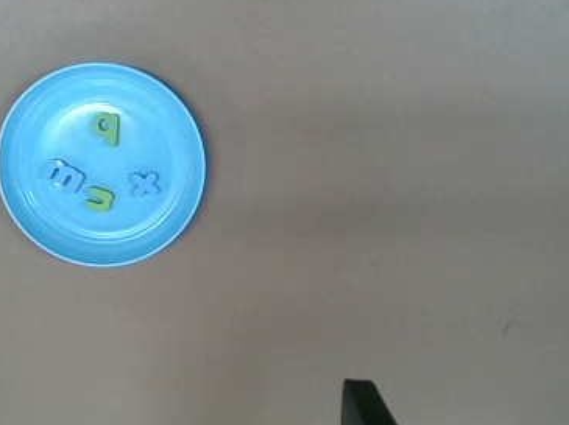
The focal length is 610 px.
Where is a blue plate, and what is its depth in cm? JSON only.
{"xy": [100, 162], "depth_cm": 59.5}
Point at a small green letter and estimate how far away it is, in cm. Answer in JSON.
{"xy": [105, 123], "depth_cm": 58.8}
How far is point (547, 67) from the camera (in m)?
0.603
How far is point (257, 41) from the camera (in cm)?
58.3
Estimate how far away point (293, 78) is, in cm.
59.2
